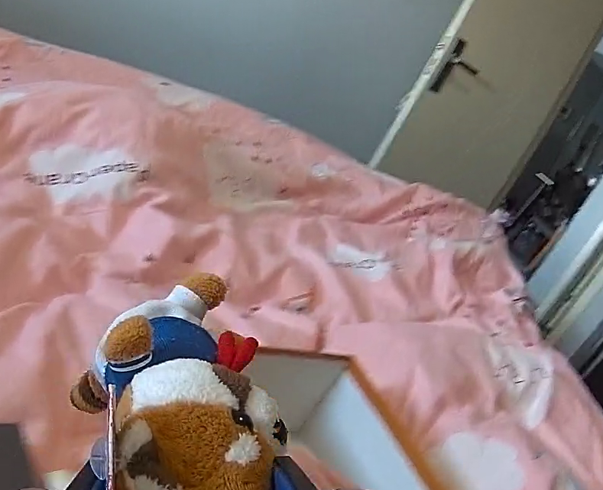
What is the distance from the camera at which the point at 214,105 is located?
49.52 inches

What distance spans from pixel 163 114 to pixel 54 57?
374 mm

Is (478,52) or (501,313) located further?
(478,52)

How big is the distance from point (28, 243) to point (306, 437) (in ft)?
1.21

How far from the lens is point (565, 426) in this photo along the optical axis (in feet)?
2.66

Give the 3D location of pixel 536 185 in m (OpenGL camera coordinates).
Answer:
(2.114, 0.582, -4.803)

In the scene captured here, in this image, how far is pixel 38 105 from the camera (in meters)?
0.76

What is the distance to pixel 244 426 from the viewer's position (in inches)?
5.29

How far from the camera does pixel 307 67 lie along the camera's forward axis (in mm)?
2194

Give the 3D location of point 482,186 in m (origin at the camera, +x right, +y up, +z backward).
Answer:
(0.886, 0.299, -2.689)

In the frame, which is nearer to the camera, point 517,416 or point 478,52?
point 517,416

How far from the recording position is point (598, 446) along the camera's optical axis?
80.8 centimetres

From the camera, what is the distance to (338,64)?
2.22m

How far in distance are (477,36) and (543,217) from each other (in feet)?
9.65

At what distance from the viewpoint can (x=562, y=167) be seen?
4991mm

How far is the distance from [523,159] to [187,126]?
7.175ft

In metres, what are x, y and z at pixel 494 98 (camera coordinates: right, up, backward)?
(0.872, 0.668, -2.407)

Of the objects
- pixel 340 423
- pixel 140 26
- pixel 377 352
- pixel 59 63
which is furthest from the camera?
pixel 140 26

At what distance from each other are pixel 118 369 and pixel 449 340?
67.5 cm

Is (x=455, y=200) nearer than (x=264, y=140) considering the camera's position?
No

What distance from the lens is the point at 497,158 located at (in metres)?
2.62

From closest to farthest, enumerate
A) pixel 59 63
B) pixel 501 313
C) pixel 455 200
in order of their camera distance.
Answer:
1. pixel 59 63
2. pixel 501 313
3. pixel 455 200

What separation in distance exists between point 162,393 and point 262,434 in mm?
27
